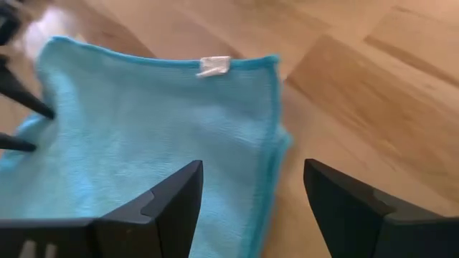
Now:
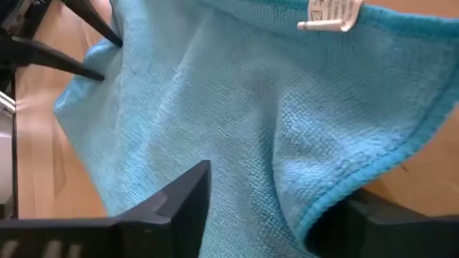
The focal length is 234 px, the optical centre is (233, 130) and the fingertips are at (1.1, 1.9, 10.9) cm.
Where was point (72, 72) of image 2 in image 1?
[3, 147]
